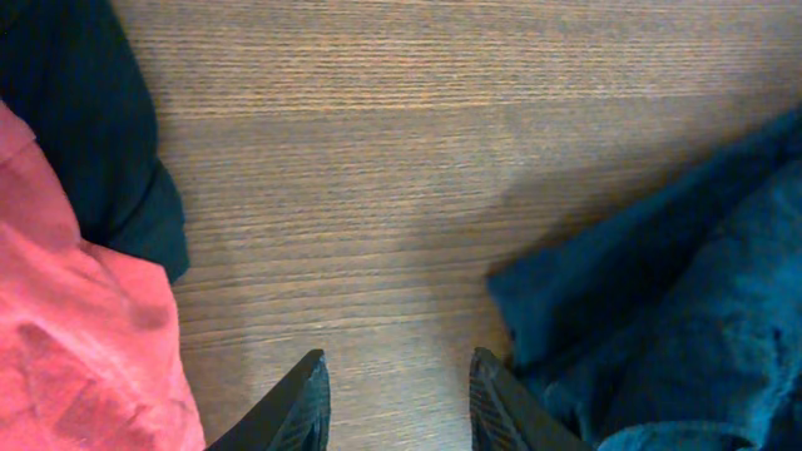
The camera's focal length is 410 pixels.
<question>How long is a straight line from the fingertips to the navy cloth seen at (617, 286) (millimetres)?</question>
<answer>163 millimetres</answer>
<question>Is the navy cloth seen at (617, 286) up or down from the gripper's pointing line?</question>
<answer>down</answer>
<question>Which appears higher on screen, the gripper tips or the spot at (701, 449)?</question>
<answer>the gripper tips</answer>
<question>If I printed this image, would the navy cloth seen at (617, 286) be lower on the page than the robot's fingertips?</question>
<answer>no</answer>
